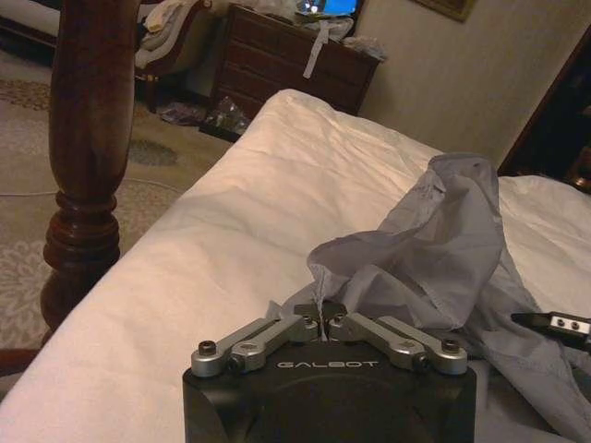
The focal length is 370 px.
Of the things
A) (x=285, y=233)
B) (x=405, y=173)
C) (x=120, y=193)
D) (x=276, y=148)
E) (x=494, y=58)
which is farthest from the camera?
(x=494, y=58)

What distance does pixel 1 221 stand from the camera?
119.7 cm

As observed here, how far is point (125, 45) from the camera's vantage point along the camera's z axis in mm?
439

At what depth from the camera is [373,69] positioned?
9.167 feet

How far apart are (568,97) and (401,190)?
10.751 ft

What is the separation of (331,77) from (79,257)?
265.8 cm

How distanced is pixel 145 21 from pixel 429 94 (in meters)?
2.433

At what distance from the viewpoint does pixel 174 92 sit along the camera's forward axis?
3291 millimetres

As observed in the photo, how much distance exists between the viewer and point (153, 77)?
2.630 meters

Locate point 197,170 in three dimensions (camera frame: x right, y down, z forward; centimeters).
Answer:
(-57.3, -31.9, 209.0)

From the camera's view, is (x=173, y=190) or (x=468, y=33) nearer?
(x=173, y=190)

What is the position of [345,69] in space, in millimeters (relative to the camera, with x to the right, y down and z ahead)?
(378, -1204, 2797)

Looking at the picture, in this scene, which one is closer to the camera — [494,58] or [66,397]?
[66,397]

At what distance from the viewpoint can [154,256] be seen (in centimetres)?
32.9

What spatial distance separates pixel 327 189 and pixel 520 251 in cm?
40.3

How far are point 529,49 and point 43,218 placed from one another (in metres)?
3.780

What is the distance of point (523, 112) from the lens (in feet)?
11.049

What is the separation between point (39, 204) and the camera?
134.0cm

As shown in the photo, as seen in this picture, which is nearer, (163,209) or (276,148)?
(276,148)

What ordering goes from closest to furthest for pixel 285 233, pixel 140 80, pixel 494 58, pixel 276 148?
pixel 285 233 → pixel 276 148 → pixel 140 80 → pixel 494 58

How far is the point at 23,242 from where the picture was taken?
1.154 m

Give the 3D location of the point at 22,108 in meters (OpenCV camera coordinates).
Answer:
(-1.531, -0.655, 2.013)

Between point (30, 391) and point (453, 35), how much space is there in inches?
146.15
